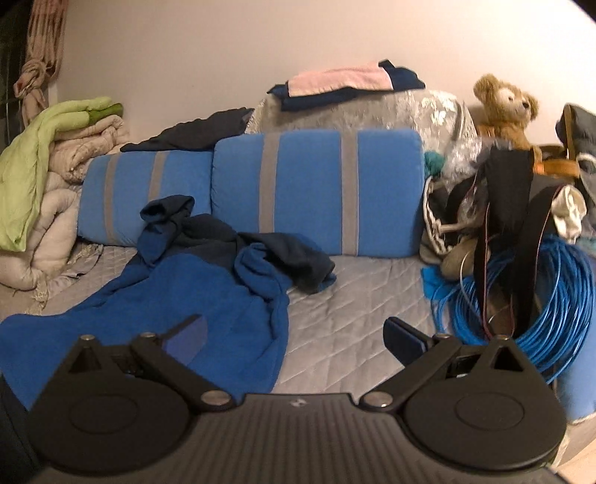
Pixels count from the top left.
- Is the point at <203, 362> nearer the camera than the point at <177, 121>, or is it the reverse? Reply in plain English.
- The point at <203, 362> is nearer the lens.
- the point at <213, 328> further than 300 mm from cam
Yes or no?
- yes
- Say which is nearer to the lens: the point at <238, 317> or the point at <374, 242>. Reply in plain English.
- The point at <238, 317> is nearer the lens.
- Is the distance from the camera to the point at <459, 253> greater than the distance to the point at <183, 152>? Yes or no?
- no
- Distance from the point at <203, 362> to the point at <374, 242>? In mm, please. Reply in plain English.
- The distance is about 491 mm.
